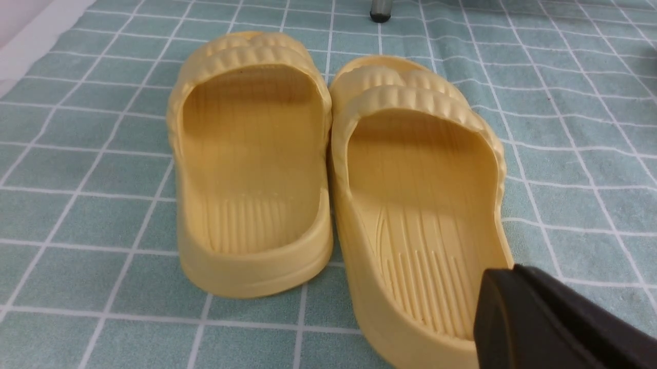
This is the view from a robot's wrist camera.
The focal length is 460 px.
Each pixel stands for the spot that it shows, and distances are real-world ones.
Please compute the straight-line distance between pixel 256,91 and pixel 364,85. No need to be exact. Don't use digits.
nine centimetres
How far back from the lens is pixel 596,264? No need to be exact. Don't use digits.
twenty-seven centimetres
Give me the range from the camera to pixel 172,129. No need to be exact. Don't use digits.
twenty-eight centimetres
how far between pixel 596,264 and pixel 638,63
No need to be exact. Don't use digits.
twenty-eight centimetres
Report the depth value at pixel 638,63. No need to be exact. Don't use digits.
forty-five centimetres
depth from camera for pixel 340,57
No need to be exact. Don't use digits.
forty-two centimetres
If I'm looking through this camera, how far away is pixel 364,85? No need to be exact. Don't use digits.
twenty-nine centimetres
